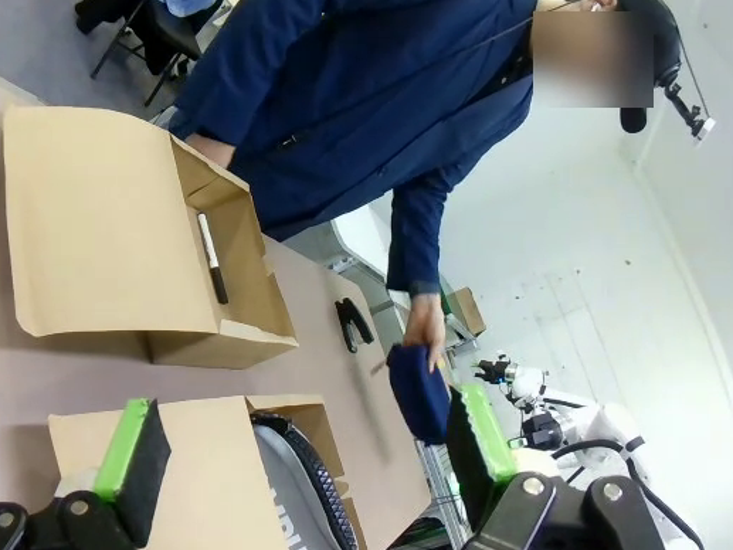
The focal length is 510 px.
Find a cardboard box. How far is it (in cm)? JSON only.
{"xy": [108, 192], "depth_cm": 44.5}
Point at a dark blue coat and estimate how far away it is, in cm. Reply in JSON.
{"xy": [342, 77], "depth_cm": 77.1}
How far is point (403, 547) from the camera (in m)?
2.303
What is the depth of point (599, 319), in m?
3.032
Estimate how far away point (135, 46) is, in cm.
237.5
